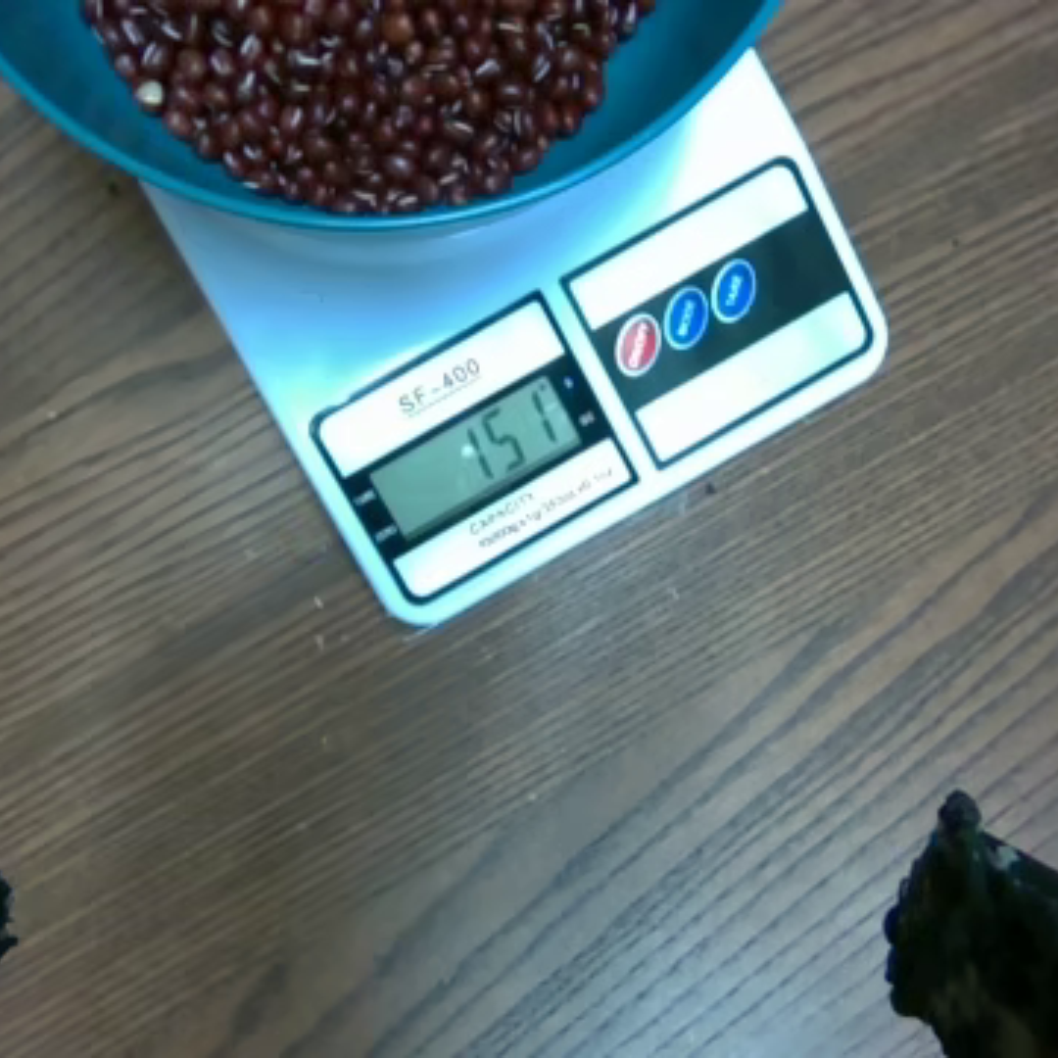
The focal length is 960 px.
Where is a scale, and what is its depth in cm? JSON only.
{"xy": [521, 365], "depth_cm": 24.2}
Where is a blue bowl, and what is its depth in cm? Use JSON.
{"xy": [51, 83], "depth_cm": 16.9}
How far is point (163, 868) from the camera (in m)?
0.259
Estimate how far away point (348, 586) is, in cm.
26.0
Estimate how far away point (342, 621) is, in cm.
26.0
